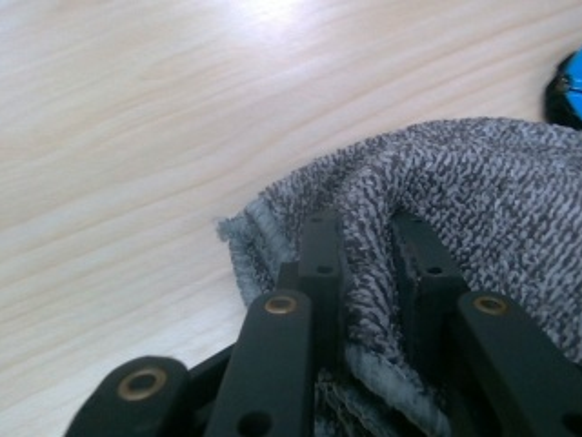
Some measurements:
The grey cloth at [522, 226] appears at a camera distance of 9.3 centimeters.
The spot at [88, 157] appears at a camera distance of 16.7 centimeters.
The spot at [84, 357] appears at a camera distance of 13.6 centimeters.
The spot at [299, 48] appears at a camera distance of 18.6 centimeters.
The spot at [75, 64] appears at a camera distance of 18.7 centimeters.
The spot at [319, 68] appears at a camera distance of 18.1 centimeters.
